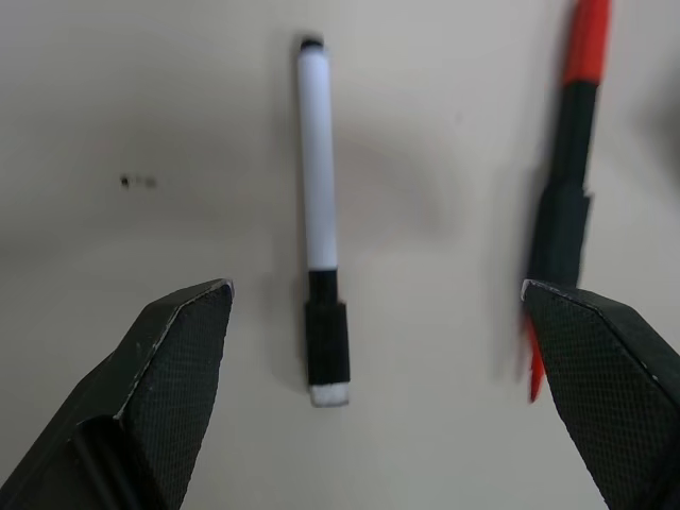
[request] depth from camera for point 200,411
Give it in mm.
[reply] 80 millimetres
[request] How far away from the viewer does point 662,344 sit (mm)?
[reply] 65 millimetres
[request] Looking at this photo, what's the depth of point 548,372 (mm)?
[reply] 91 millimetres
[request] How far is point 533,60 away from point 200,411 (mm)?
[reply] 152 millimetres
